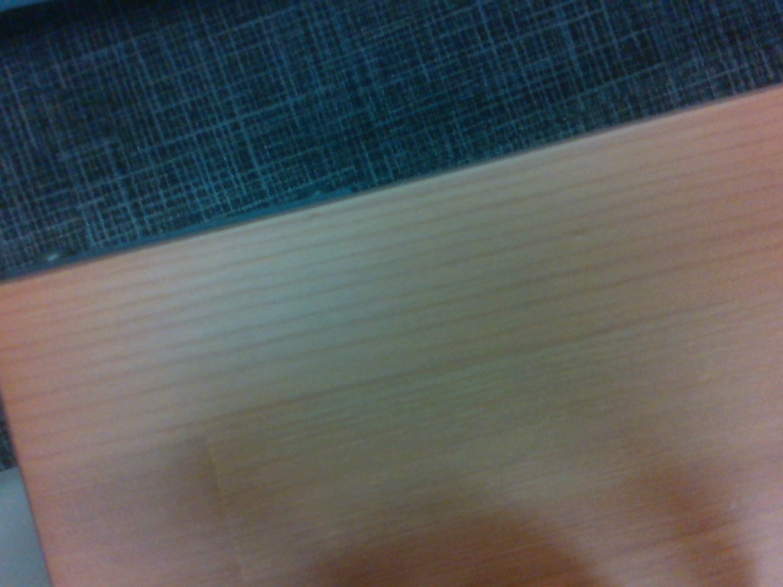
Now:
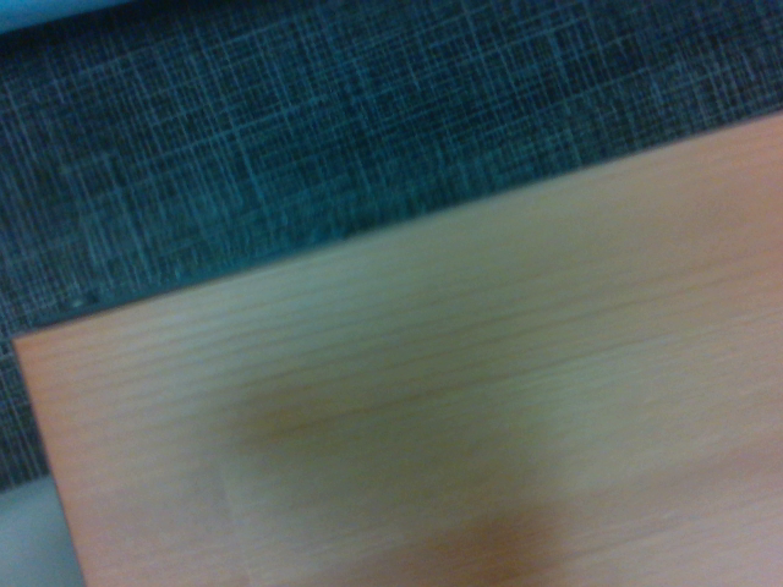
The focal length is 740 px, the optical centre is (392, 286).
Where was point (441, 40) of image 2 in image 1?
[452, 31]
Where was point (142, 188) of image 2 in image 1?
[143, 177]
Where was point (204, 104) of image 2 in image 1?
[209, 92]
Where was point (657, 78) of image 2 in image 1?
[673, 74]
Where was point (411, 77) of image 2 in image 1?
[421, 68]
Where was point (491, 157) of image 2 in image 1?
[501, 151]
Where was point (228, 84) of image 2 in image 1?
[233, 72]
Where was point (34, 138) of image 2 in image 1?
[34, 123]
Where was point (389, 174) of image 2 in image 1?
[396, 167]
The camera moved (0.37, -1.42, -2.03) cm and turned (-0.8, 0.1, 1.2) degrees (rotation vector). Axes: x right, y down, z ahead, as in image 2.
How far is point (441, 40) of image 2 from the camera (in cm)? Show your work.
Same point in image 1: (452, 31)
Lens distortion: small
Without the rotation = (452, 31) rotated by (0.8, -0.1, -1.2) degrees = (446, 18)
Disparity in y = 18 - 40 = -22 px
Pixels from centre = 18 - 286 = -268 px
Depth = (focal length · move down - pixels from centre · move ahead) / disparity = (740 · (-1.42) - (-268) · (-2.03)) / (-22) = (-1050.8 - 544.04) / (-22) = -1594.84 / (-22) = 72.5 cm
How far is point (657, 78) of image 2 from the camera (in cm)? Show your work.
Same point in image 1: (673, 74)
Lens distortion: small
Without the rotation = (673, 74) rotated by (0.8, -0.1, -1.2) degrees = (668, 57)
Disparity in y = 57 - 78 = -21 px
Pixels from centre = 57 - 286 = -229 px
Depth = (focal length · move down - pixels from centre · move ahead) / disparity = (740 · (-1.42) - (-229) · (-2.03)) / (-21) = (-1050.8 - 464.87) / (-21) = -1515.67 / (-21) = 72.2 cm
